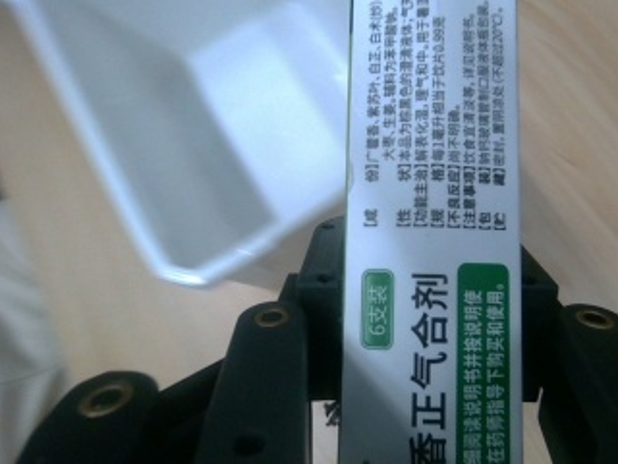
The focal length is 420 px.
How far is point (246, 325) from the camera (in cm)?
7.0
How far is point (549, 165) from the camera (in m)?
0.325
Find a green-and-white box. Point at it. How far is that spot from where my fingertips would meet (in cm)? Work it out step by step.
Where the fingertips would meet: pixel (399, 256), depth ~ 11.2 cm
Green-and-white box: pixel (431, 383), depth ~ 6.9 cm
Ahead = object depth - fingertip depth = 6.9 - 11.2 = -4.3 cm
Right of the fingertips ~ 0.2 cm
Down from the fingertips ~ 1.8 cm
Straight-line distance = sqrt(ahead**2 + right**2 + down**2) = sqrt((-4.3)**2 + 0.2**2 + 1.8**2) = 4.7 cm
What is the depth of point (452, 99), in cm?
7.5
